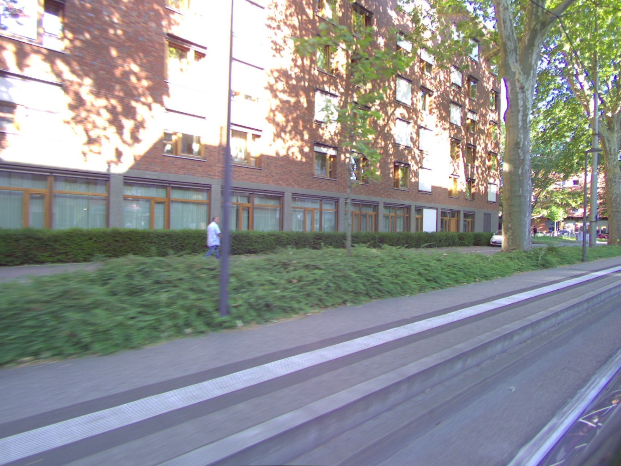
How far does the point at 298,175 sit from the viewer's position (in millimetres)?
21299

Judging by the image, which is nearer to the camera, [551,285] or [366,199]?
[551,285]

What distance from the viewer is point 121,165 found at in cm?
1464

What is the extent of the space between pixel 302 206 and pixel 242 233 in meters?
6.06

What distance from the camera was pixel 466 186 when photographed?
35888mm

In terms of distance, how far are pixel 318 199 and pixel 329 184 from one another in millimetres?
1079

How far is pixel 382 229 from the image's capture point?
2511 cm

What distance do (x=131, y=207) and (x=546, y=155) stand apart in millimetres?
66184

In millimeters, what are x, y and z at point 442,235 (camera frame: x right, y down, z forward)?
(9624, 140, 28963)

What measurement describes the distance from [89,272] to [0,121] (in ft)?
36.9

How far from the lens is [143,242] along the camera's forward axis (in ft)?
44.1

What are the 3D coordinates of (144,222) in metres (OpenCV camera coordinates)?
(-6.98, -0.43, 15.69)

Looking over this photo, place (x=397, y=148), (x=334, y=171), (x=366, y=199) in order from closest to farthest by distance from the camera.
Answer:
(x=334, y=171) < (x=366, y=199) < (x=397, y=148)

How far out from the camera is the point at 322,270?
21.1 ft

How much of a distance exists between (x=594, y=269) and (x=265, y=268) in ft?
35.6

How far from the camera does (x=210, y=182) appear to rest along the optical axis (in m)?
17.5

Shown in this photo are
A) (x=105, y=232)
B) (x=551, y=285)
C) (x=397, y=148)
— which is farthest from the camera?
(x=397, y=148)

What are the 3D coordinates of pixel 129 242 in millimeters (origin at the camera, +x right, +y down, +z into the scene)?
(-6359, 342, 13164)

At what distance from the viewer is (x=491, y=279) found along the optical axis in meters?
9.64

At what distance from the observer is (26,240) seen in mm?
10955

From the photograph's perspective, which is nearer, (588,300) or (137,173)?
(588,300)

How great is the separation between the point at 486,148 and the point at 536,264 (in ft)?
95.7

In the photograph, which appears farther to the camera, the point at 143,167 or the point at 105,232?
the point at 143,167
